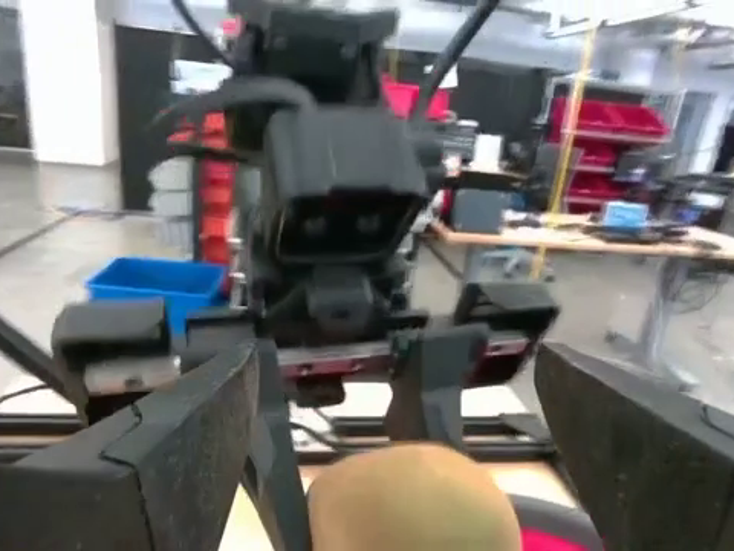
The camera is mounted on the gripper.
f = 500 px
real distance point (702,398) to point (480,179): 6 feet
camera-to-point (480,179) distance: 7 feet
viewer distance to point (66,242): 12 feet
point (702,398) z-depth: 9 feet
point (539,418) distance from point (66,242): 12 feet
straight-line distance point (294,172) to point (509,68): 17 feet
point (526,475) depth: 2 feet
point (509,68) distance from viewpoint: 15 feet
